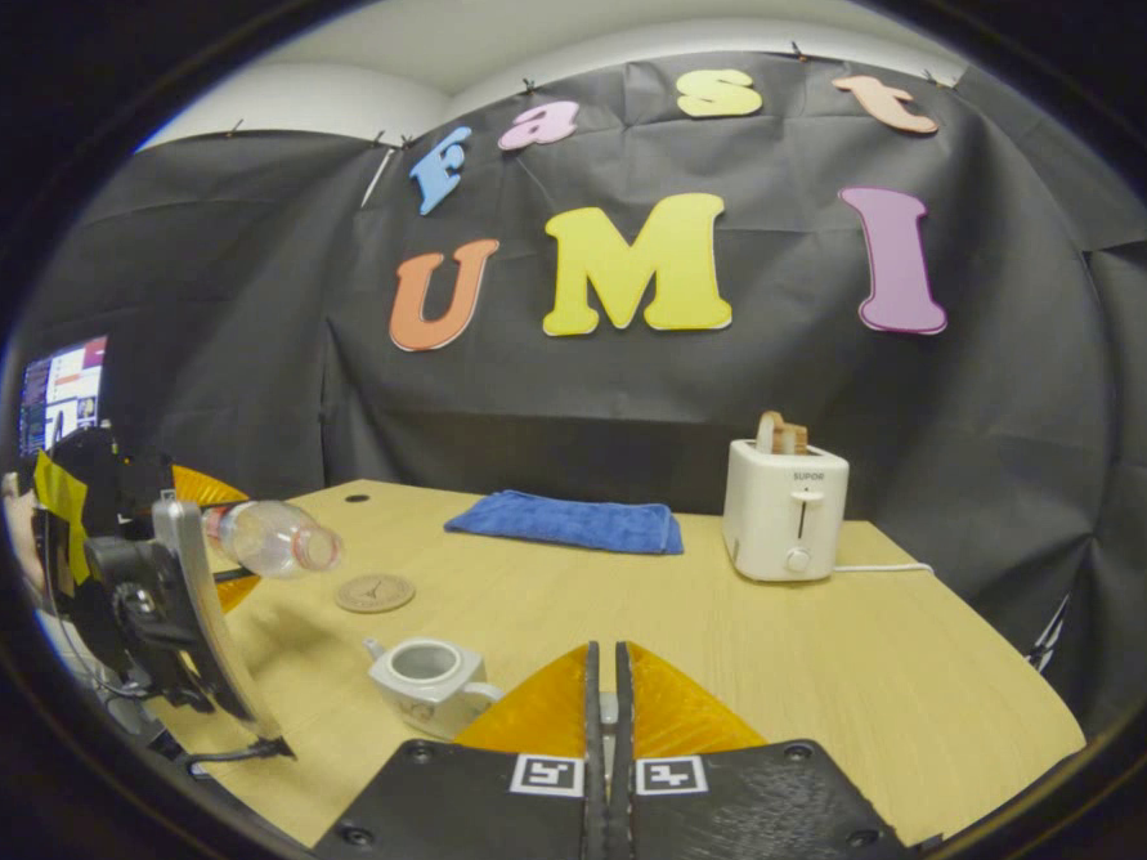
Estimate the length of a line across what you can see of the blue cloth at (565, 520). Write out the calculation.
Actual span ≈ 35.0 cm
Opposite edges: (466, 511), (679, 532)
Apparent span = √((679 - 466)² + (532 - 511)²) = 214 px
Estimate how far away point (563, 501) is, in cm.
72.3
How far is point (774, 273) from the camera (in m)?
0.563
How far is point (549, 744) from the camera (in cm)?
7.5
